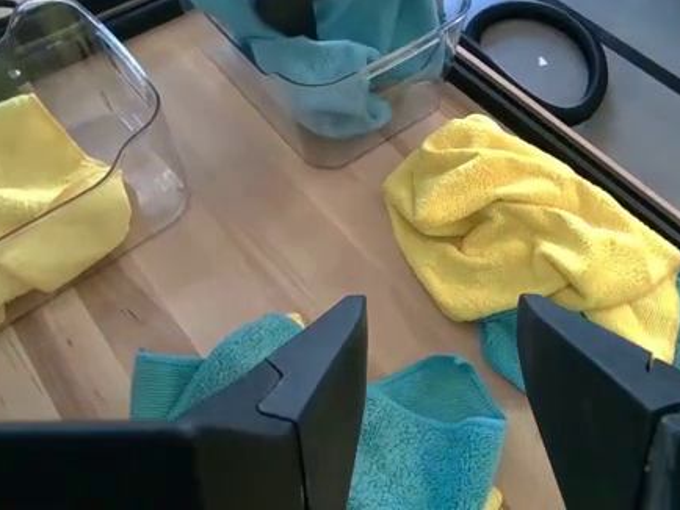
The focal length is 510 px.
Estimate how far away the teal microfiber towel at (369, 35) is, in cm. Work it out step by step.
True span ≈ 13.9 cm
Edge pixels: (255, 62), (439, 19)
Apparent span = √((439 − 255)² + (62 − 19)²) = 189 px
Depth = focal length × true span / apparent span = 510 × 13.9 / 189 = 37.5 cm
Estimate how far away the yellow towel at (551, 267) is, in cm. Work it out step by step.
True span ≈ 23.4 cm
Edge pixels: (392, 172), (674, 340)
Apparent span = √((674 − 392)² + (340 − 172)²) = 328 px
Depth = focal length × true span / apparent span = 510 × 23.4 / 328 = 36.4 cm
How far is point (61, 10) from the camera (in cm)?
44.4
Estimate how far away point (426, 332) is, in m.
0.364
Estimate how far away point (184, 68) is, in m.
0.489
